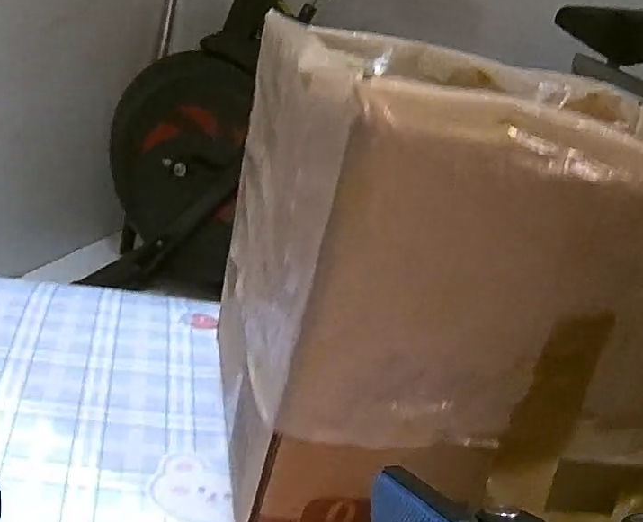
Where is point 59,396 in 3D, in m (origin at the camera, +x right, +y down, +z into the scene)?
(-0.145, 0.076, 0.348)

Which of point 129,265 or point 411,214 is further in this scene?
point 129,265

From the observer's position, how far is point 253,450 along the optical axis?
26.9 centimetres

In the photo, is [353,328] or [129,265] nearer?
[353,328]

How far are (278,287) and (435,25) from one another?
1.15 metres

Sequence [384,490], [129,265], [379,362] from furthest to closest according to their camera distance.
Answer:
[129,265] → [379,362] → [384,490]

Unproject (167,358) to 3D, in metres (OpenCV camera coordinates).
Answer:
(-0.096, 0.062, 0.410)

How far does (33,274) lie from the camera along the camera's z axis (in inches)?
52.82

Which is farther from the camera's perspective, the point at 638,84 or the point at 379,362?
the point at 638,84

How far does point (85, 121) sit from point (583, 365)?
4.201ft

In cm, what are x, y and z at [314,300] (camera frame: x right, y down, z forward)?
(-0.2, 1.2, 21.1)

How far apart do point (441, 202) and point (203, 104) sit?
3.506 ft

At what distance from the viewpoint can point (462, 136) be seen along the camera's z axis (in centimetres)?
19.3

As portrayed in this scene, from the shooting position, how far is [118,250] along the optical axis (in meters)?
1.51

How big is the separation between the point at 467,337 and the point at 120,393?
0.731 feet

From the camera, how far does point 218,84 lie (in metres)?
1.18

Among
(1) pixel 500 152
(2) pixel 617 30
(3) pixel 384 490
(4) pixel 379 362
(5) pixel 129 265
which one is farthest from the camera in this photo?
(5) pixel 129 265

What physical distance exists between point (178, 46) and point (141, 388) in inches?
48.95

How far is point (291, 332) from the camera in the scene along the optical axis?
227 millimetres

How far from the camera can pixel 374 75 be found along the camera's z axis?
191 mm

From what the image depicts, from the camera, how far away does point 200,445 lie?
0.35 meters

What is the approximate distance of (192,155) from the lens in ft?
4.10

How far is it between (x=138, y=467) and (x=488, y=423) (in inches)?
6.98
